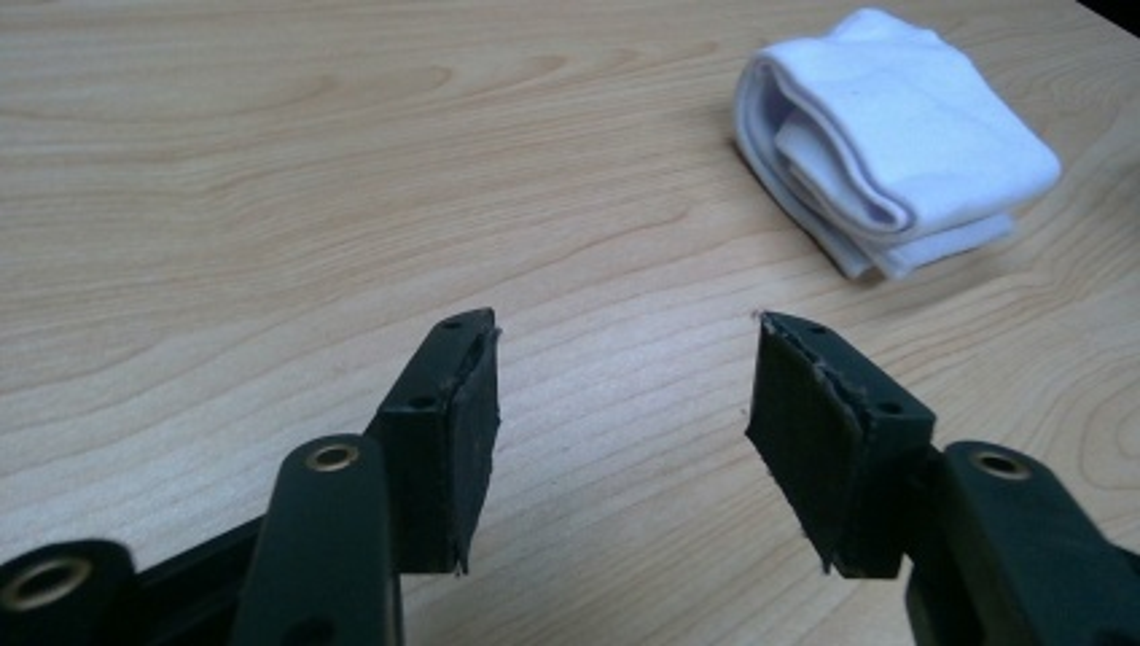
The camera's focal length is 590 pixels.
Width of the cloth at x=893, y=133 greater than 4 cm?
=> Yes.
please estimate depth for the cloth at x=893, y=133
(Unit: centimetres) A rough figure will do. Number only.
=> 19
